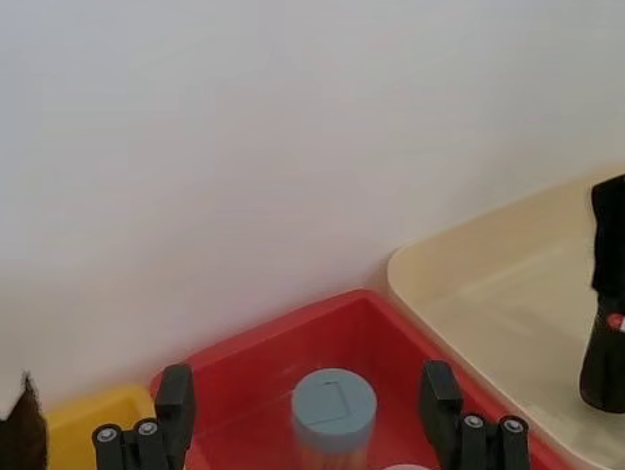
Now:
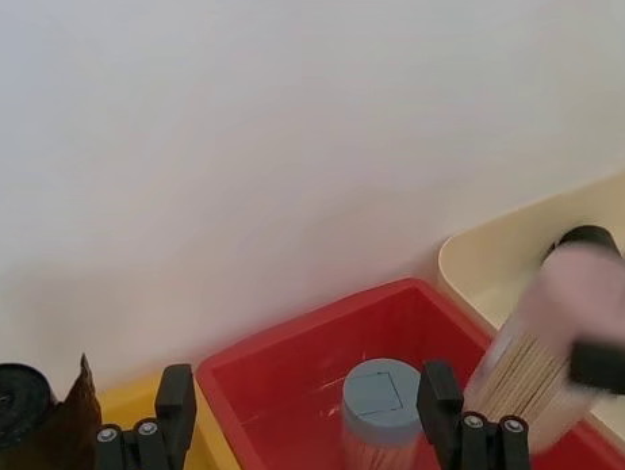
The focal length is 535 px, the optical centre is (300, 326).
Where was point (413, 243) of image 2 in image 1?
[362, 255]
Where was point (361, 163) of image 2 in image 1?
[308, 179]
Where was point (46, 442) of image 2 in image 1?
out of view
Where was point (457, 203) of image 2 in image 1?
[404, 217]
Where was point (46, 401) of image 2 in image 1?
out of view
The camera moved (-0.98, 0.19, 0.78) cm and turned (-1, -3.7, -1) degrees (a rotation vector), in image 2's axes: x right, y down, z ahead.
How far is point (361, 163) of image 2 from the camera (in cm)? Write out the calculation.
Match in image 1: (308, 179)
Lens distortion: small
Corrected for the turn = (308, 179) rotated by (1, 3.7, 1) degrees = (345, 169)
Shift in x = 345 - 361 = -16 px
Pixels from centre = 345 - 300 = 45 px
Depth = (focal length * move right - pixels from centre * move ahead) / shift = (535 * (-0.98) - 45 * 0.78) / (-16) = (-524.3 - 35.1) / (-16) = -559.4 / (-16) = 35.0 cm
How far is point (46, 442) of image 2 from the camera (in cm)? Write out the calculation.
Match in image 1: out of view, so can't triangulate
Estimated depth ~ 20.0 cm
